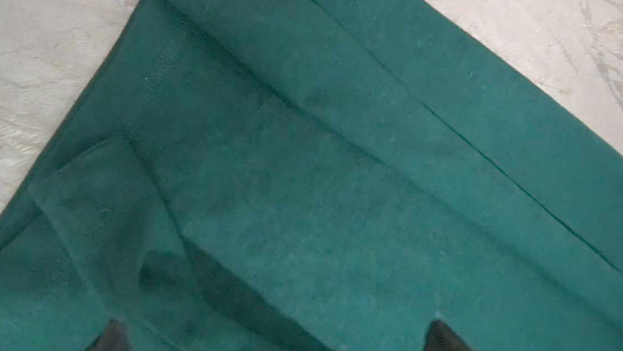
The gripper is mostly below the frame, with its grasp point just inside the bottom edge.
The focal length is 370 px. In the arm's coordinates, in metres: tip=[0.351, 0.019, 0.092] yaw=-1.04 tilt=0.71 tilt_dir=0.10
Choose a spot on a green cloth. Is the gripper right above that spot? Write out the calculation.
Green cloth: at (302, 179)
Where the gripper would land: (214, 279)
Gap right in the picture ≈ 0.042 m
Gap up in the picture ≈ 0.042 m
Picture right, in the arm's axes = (cos(yaw), sin(yaw)) = (cos(-1.04), sin(-1.04)) = (0.506, -0.862)
Picture up, in the arm's axes = (-sin(yaw), cos(yaw)) = (0.862, 0.506)
Move = gap right * picture right + gap up * picture up = 0.042 * (0.506, -0.862) + 0.042 * (0.862, 0.506) = (0.057, -0.015) m
Goal = tip + move = (0.351, 0.019) + (0.057, -0.015) = (0.408, 0.004) m
Length of the move = sqrt(0.057^2 + (-0.015)^2) = 0.059 m
Lined up (within 0.02 m)? 0.059 >= 0.02, so no
